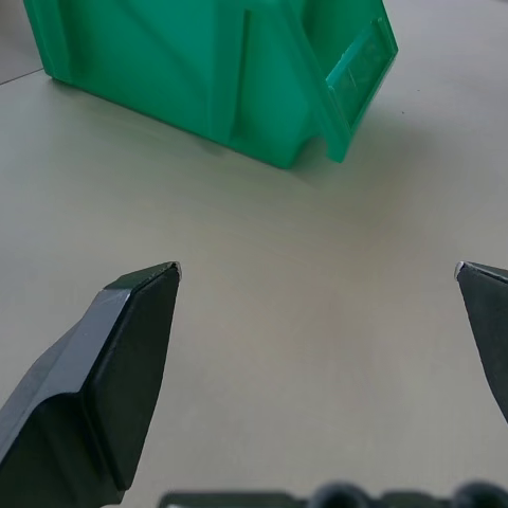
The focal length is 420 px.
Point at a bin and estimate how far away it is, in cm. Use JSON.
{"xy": [213, 73], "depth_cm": 17.5}
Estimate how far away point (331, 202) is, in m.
0.197
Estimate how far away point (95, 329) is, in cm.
6.8
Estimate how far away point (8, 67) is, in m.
0.222
